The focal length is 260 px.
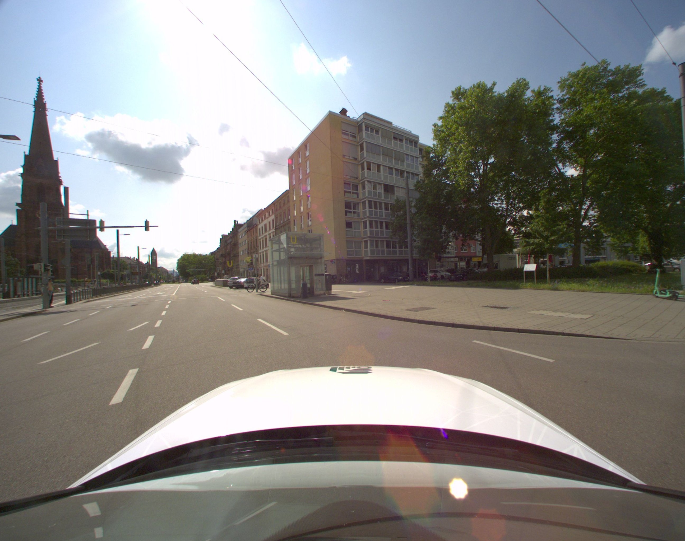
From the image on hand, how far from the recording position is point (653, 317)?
7.34 metres

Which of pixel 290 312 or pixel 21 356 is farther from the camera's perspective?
pixel 290 312

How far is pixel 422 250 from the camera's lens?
2337cm

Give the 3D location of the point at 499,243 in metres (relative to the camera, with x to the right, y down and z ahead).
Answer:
(20.73, -3.40, 34.87)

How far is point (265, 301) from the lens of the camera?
52.1ft

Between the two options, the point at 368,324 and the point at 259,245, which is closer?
the point at 368,324

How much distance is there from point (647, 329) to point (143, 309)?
1984 centimetres

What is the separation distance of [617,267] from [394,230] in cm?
2402

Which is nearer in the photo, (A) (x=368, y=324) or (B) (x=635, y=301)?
(A) (x=368, y=324)

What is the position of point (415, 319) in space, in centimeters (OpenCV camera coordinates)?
(212, 155, 798)

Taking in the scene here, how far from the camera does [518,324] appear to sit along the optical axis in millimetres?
6876

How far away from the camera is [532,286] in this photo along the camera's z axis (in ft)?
49.1

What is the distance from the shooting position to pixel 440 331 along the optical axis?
263 inches

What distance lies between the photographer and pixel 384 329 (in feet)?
23.3

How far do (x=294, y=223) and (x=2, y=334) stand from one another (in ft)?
125

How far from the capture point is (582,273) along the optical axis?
24574mm

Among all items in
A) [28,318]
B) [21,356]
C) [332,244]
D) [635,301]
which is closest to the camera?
[21,356]

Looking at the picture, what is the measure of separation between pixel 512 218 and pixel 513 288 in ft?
50.6

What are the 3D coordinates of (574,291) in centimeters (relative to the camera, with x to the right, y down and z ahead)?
(1149, 114, 1296)

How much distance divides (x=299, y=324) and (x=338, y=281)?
2548cm

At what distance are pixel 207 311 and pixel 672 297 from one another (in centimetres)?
1879

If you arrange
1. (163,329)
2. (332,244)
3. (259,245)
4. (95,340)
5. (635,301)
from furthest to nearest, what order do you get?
(259,245) → (332,244) → (635,301) → (163,329) → (95,340)

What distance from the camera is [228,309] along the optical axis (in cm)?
1249
